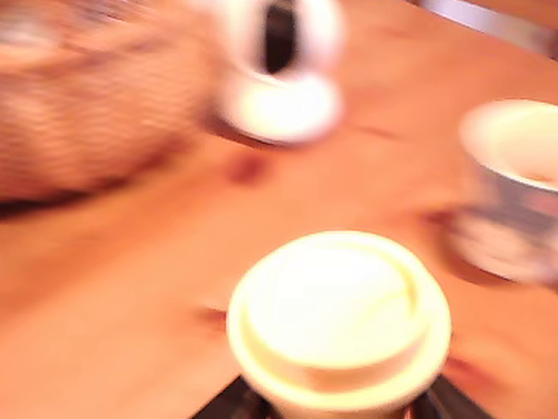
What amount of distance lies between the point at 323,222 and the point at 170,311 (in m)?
0.12

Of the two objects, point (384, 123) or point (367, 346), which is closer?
point (367, 346)

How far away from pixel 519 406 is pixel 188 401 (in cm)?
17.2

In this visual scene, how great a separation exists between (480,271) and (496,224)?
0.04 meters

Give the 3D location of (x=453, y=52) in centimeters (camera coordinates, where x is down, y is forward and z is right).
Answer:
(-14.6, 64.4, 16.2)

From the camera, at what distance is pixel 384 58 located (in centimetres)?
63.5

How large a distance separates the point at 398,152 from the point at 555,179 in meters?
0.14

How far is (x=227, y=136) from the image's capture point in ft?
1.76

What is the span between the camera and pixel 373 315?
106 millimetres

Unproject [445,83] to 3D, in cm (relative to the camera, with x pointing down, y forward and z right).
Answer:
(-11.0, 60.3, 14.5)

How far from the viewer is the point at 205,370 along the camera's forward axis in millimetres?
373

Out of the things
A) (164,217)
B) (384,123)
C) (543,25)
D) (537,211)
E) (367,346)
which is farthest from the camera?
(543,25)

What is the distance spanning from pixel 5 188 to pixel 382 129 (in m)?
0.28

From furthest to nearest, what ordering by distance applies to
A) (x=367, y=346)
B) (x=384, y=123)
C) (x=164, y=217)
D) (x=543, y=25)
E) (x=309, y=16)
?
1. (x=543, y=25)
2. (x=384, y=123)
3. (x=309, y=16)
4. (x=164, y=217)
5. (x=367, y=346)

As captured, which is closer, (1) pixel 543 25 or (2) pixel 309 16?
(2) pixel 309 16

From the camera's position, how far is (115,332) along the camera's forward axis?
1.290 ft

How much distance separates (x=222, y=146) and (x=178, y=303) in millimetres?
160

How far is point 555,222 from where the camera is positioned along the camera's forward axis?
1.270ft

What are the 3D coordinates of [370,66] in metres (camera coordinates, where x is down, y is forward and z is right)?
(-0.129, 0.625, 0.082)

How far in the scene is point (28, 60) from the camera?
1.245 ft

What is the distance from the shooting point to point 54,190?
0.45 metres

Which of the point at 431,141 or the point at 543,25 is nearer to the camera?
the point at 431,141

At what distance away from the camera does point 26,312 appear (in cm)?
40.3
